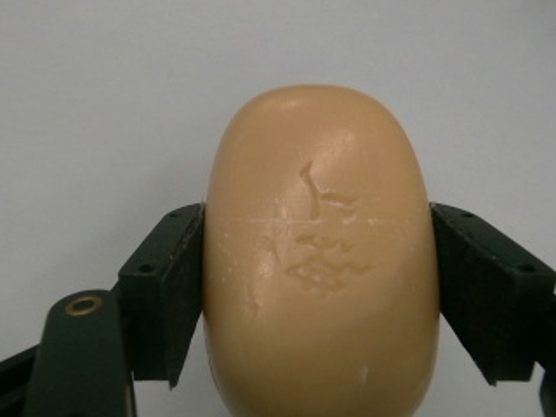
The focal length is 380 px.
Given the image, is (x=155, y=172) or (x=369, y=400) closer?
(x=369, y=400)

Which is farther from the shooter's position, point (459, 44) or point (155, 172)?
point (459, 44)

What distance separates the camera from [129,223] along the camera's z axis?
0.171 m

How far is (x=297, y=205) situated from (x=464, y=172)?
0.457 feet

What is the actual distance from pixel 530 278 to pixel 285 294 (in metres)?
0.044

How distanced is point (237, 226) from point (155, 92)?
6.03 inches

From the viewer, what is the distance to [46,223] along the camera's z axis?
0.170m

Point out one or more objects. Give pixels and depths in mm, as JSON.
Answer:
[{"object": "soap bar", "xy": [320, 252], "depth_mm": 77}]

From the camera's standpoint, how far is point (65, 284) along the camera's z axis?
157 mm

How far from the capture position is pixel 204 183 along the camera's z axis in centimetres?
18.1

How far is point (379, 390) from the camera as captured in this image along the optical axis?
7.3 cm

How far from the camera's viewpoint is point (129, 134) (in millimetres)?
194

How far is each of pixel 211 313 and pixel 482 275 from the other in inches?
2.20

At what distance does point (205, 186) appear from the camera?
0.592 feet

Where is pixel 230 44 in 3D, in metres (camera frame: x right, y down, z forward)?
(-0.029, -0.098, 0.224)

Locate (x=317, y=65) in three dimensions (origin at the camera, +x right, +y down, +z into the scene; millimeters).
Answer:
(23, -83, 218)

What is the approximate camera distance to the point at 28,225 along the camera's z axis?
17.0 centimetres

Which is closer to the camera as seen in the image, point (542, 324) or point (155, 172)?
point (542, 324)
